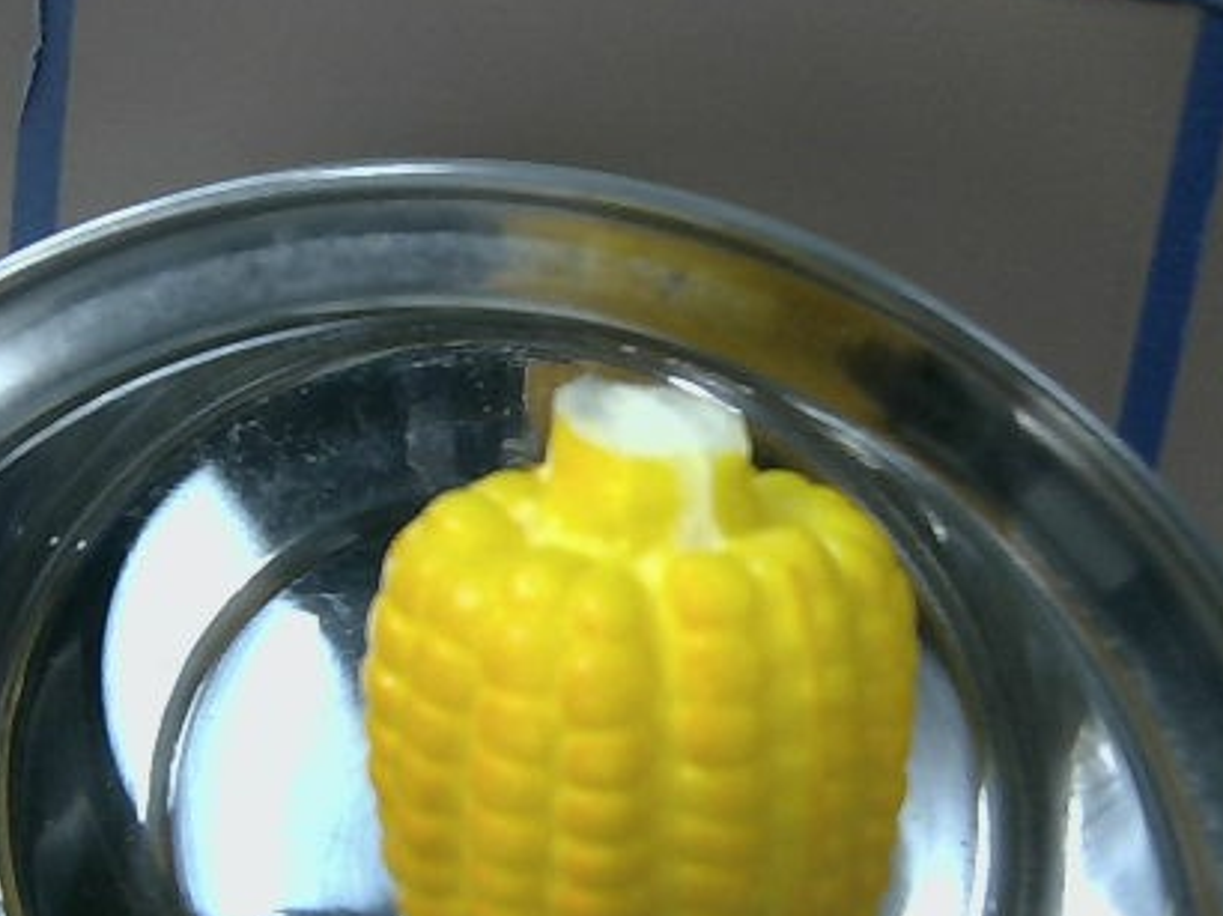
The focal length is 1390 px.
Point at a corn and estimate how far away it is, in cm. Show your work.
Position in the image: (642, 642)
Edge pixels: (374, 778), (902, 778)
Apparent size = 902 - 374 = 528 px
Actual size ~ 4.6 cm
Distance = focal length * actual size / apparent size = 1390 * 4.6 / 528 = 12.1 cm
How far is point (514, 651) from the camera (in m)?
0.111
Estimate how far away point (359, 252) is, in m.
0.164
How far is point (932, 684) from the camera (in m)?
0.230
